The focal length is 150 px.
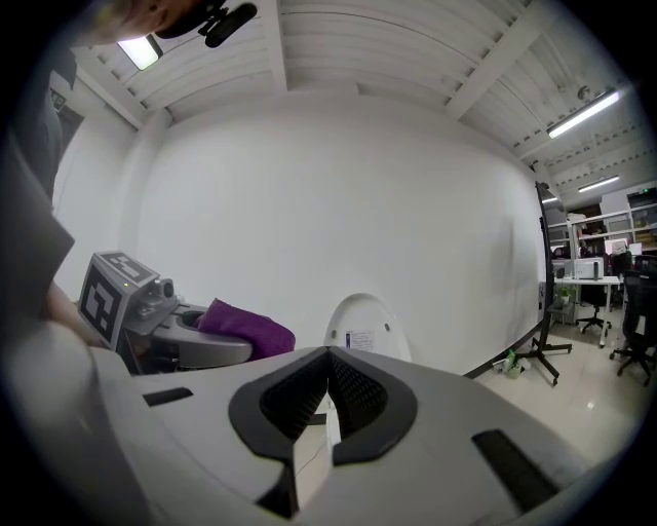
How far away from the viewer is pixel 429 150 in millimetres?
935

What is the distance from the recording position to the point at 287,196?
79.3cm

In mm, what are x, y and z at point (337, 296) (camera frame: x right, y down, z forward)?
(35, 175, 798)

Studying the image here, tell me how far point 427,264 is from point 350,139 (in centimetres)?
95.5

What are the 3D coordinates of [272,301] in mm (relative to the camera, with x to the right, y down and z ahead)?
(-296, 198, 754)

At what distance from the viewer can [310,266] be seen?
2.606 ft

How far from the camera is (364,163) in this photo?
861 mm

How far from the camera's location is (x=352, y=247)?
0.830 m

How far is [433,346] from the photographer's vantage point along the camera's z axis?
0.907 m

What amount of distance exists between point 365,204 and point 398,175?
0.346 m

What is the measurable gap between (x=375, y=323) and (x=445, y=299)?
23.82 inches

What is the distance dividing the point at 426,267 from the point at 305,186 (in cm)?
88.3

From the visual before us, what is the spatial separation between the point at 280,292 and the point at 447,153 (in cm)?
164.0

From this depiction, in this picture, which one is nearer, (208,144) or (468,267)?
(208,144)

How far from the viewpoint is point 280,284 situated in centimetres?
77.0

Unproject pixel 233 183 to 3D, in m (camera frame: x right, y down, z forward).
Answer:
(-0.565, -0.464, 0.760)

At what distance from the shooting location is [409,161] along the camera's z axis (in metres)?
0.907

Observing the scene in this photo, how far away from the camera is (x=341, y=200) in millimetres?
830

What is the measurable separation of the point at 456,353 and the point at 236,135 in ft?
7.476

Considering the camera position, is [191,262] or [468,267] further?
[468,267]
